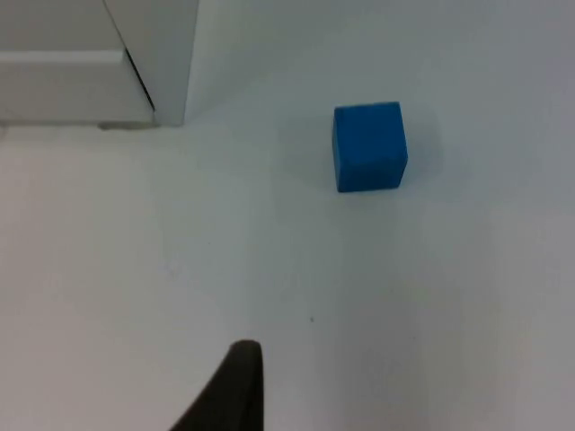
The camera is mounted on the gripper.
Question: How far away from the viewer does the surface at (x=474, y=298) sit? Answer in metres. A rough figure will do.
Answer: 0.40 metres

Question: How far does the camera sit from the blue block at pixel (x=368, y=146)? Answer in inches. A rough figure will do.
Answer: 16 inches

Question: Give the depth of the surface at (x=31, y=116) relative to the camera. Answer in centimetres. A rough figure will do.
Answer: 44 centimetres

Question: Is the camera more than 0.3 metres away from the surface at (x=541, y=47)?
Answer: yes

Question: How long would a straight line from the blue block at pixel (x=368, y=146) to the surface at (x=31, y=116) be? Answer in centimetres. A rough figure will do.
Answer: 27 centimetres

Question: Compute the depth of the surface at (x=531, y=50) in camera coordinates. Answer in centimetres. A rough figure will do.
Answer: 49 centimetres

